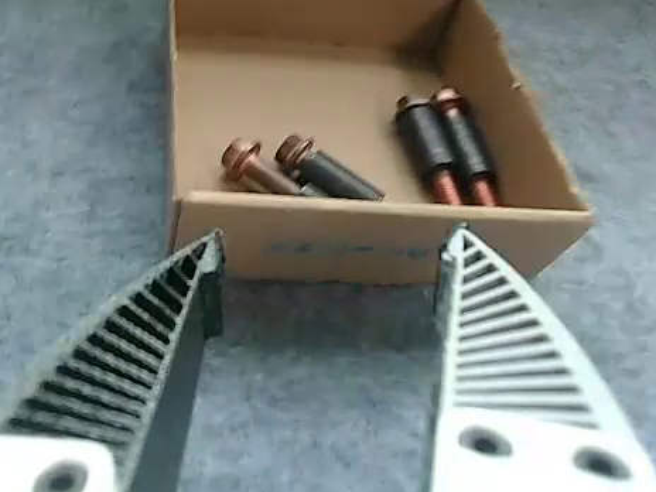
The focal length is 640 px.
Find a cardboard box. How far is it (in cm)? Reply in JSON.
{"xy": [290, 44], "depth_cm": 33.9}
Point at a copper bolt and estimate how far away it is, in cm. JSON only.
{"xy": [242, 161], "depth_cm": 26.0}
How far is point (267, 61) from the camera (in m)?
0.326
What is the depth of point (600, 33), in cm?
41.0
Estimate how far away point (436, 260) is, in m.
0.240
